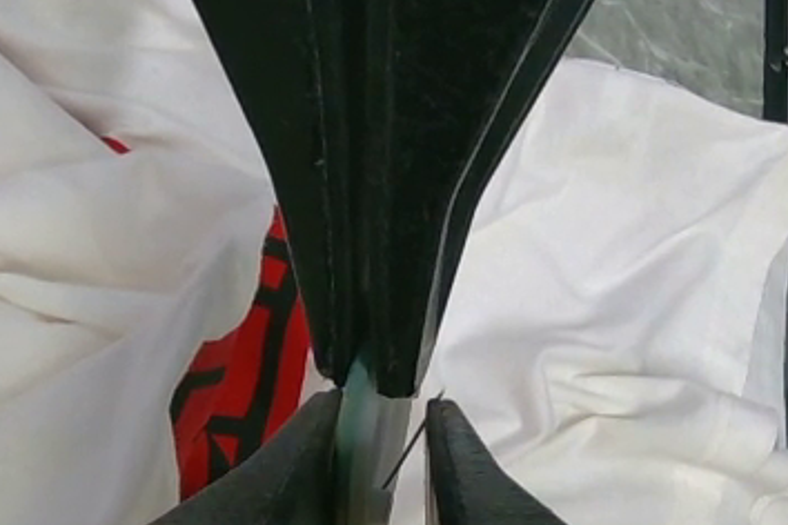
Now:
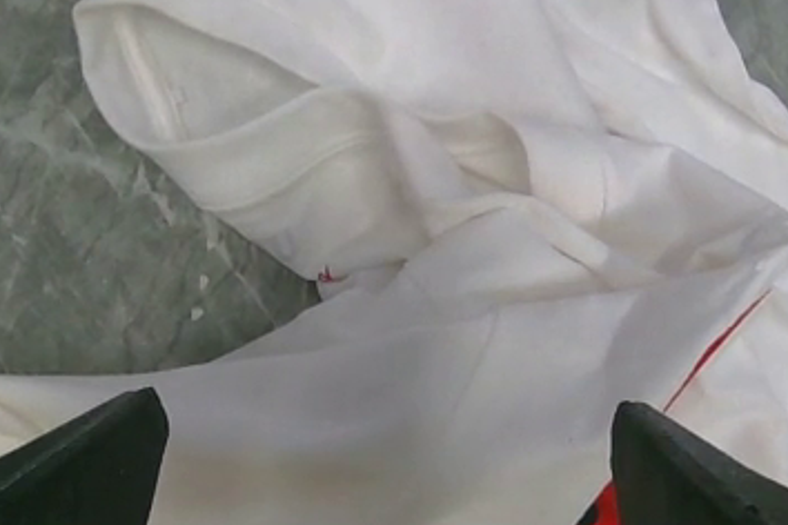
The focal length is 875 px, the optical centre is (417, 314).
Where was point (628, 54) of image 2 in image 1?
[130, 41]
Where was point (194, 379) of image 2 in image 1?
out of view
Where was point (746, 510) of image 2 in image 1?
on the gripper
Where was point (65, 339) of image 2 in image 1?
out of view
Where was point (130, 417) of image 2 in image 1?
on the gripper
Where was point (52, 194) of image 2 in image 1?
out of view
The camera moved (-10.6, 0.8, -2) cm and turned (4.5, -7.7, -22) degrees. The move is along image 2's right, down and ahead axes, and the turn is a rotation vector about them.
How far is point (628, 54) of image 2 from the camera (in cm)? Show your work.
Match in image 1: (130, 41)
Lens distortion: small
With the camera's turn undone = (130, 41) rotated by (-4.5, 7.7, 22) degrees = (361, 58)
Shift in x = 361 - 628 = -267 px
Pixels from centre = 361 - 417 = -56 px
Depth = (focal length * move right - pixels from centre * move ahead) / shift = (875 * (-10.6) - (-56) * (-2)) / (-267) = (-9275 - 112) / (-267) = -9387 / (-267) = 35.2 cm
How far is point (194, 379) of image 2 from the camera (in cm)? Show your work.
Match in image 1: out of view, so can't triangulate
Depth by eye: about 23.8 cm
